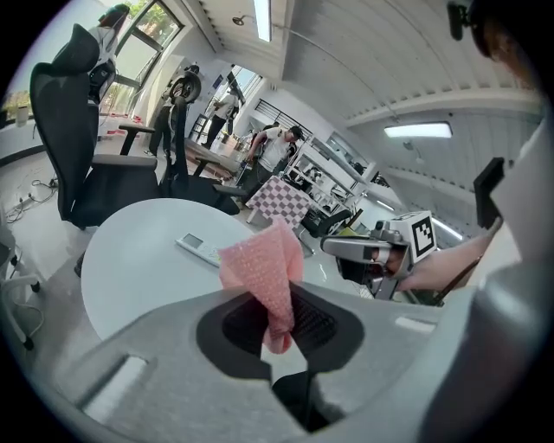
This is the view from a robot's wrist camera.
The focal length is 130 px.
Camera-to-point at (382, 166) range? 9.3 ft
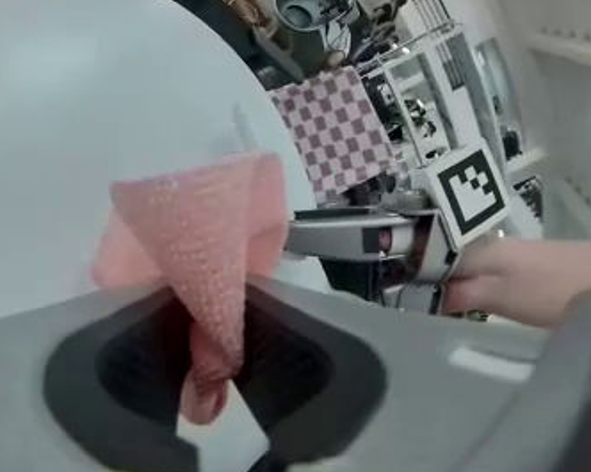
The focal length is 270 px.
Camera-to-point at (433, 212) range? 0.7 ft
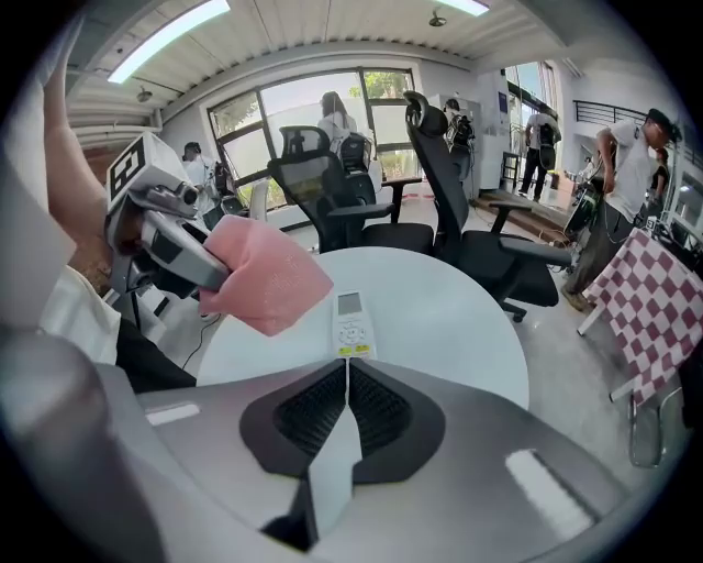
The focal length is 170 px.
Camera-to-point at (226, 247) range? 0.4 ft
